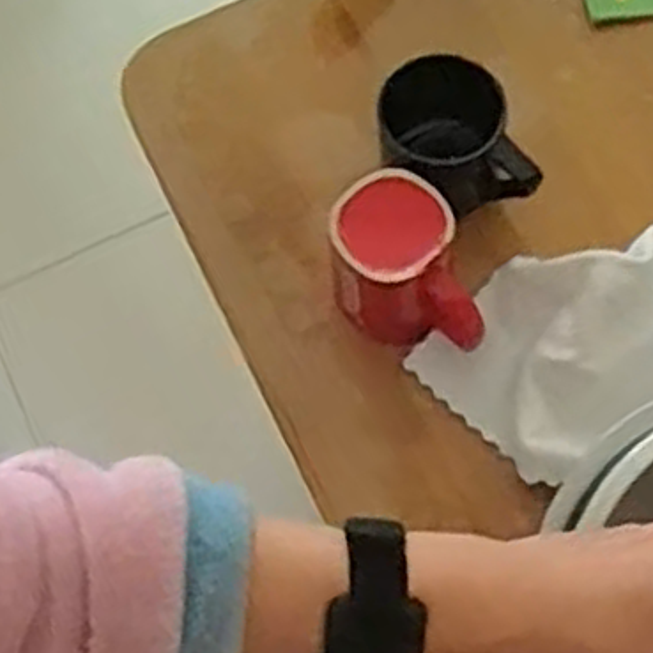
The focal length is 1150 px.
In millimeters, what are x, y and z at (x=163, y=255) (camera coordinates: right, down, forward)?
(-215, -95, 1544)

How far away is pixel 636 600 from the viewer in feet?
1.412

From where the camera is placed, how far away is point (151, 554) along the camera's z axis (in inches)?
15.56

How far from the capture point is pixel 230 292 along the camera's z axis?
70.9 centimetres

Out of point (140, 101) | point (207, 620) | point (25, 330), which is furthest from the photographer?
point (25, 330)

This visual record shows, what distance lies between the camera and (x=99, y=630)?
385mm

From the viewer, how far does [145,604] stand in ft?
1.274

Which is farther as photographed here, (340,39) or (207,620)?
(340,39)

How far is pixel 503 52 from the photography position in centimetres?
74.8

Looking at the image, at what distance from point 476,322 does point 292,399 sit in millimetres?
126

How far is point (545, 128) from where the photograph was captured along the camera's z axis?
737 mm

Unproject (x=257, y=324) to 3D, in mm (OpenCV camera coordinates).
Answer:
(-41, -1, 700)

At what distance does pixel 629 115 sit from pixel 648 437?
26.3 centimetres

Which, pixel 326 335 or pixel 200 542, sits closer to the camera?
pixel 200 542

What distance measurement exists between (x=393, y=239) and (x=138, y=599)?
0.922 feet

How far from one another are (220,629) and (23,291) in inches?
50.23

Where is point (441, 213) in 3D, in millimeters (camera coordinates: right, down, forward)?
(62, -61, 618)

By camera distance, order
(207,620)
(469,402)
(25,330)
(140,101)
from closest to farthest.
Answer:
1. (207,620)
2. (469,402)
3. (140,101)
4. (25,330)

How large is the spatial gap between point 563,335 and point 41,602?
0.356m

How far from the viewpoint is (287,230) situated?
730 millimetres

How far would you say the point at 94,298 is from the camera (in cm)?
160.5

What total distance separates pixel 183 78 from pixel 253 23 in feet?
0.219

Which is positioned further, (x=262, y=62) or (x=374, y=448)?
(x=262, y=62)
